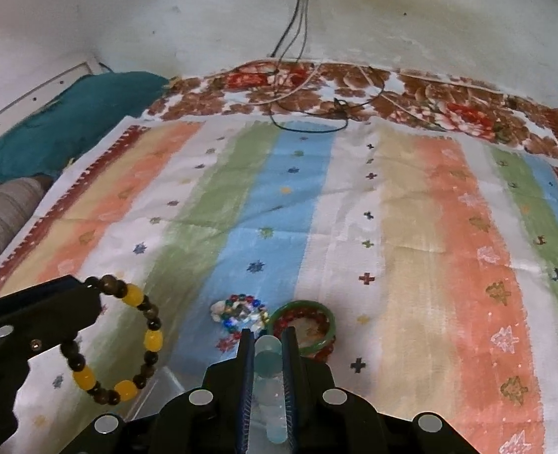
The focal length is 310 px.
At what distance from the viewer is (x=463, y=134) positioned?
64.9cm

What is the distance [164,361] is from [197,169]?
39.7 centimetres

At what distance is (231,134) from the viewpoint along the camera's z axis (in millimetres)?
693

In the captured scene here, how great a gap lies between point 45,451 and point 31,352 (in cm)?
28.1

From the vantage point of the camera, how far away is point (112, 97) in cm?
81.1

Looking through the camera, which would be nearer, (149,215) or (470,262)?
(470,262)

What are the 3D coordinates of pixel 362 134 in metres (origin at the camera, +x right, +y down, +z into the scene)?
(0.184, -0.208, 0.643)

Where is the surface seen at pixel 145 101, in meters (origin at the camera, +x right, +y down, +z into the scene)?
(-0.436, -0.431, 0.894)

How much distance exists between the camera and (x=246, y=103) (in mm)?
823

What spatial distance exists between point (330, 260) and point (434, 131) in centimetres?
50.9

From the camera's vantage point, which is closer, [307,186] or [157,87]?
[307,186]

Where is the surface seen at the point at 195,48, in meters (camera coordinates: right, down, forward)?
(-0.291, -0.655, 0.946)

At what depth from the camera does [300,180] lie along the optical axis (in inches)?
20.81

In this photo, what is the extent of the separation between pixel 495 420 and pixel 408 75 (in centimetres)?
89.3

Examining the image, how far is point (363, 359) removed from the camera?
28.0 cm

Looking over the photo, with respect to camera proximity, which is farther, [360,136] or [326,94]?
[326,94]

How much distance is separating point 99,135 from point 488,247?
0.958 metres

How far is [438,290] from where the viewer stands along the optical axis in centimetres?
33.4

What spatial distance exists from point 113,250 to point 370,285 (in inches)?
15.06

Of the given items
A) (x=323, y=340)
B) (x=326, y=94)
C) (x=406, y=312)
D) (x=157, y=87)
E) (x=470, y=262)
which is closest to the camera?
(x=323, y=340)

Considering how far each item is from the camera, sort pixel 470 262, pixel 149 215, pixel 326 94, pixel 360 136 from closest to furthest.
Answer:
pixel 470 262, pixel 149 215, pixel 360 136, pixel 326 94

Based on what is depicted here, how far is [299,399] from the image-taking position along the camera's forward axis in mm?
73

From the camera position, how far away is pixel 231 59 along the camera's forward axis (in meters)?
0.955
